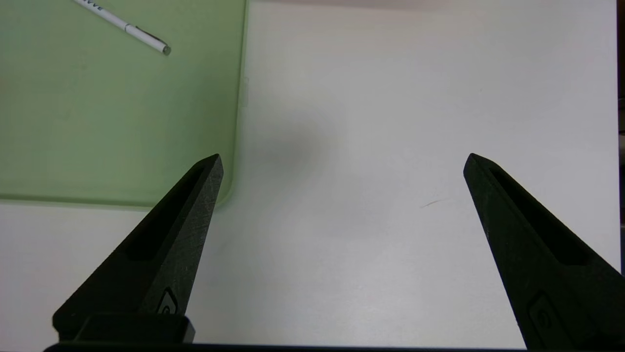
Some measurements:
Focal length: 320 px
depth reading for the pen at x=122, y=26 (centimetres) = 33
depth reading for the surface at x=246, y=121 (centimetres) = 33
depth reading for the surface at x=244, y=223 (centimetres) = 32
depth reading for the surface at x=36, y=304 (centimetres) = 30
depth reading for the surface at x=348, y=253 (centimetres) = 32
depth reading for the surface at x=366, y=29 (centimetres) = 34
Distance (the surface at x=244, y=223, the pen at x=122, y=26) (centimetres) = 24
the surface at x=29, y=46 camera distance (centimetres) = 32
